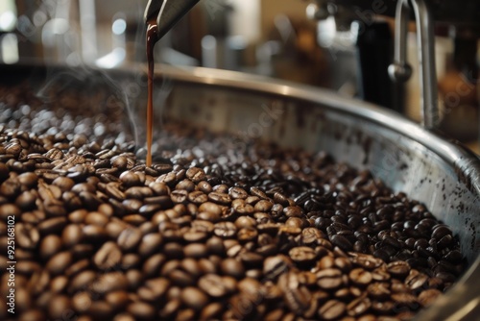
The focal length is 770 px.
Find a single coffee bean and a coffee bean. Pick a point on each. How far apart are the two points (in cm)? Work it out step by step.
Single coffee bean: at (302, 255), depth ≈ 26.0 cm
Coffee bean: at (215, 285), depth ≈ 23.9 cm
Gap across the image ≈ 3.0 cm
Depth gap = 26.0 - 23.9 = 2.1 cm
Straight-line distance = sqrt(gap across the image^2 + depth gap^2) = sqrt(3.0^2 + 2.1^2) = 3.7 cm
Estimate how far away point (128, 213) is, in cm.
26.3
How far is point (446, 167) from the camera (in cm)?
32.3
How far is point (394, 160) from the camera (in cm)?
38.0
